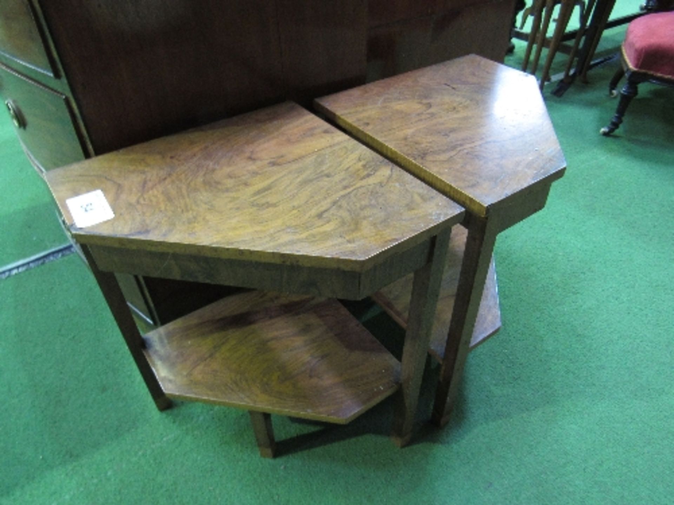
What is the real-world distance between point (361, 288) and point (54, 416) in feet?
3.18

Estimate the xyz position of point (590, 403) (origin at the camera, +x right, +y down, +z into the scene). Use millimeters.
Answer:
(659, 393, 1248)

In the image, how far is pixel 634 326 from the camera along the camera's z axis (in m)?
1.43

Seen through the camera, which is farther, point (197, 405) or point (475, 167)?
point (197, 405)

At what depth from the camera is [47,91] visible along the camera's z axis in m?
1.01

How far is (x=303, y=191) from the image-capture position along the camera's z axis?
84 centimetres

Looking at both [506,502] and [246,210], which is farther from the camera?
[506,502]

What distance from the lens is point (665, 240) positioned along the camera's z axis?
5.65ft

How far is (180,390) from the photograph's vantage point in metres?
1.03

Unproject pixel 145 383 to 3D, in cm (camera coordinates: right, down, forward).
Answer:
(-47, 33, 119)

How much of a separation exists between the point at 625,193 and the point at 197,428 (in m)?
1.83

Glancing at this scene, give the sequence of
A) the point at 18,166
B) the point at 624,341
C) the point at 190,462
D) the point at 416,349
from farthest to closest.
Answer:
the point at 18,166 → the point at 624,341 → the point at 190,462 → the point at 416,349

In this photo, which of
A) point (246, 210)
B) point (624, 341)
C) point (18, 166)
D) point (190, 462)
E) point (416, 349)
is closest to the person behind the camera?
point (246, 210)

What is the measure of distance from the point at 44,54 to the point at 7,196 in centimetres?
140

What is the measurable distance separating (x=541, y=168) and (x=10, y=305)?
1.59m

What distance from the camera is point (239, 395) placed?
3.29 ft

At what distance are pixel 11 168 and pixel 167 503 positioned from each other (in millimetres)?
1844

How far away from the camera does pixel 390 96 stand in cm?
114

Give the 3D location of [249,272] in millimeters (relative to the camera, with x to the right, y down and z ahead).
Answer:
(-142, 32, 776)

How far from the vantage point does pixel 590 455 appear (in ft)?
3.76

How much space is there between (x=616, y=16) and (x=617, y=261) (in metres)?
3.07

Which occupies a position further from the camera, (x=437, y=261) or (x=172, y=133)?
(x=172, y=133)

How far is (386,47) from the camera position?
133 centimetres
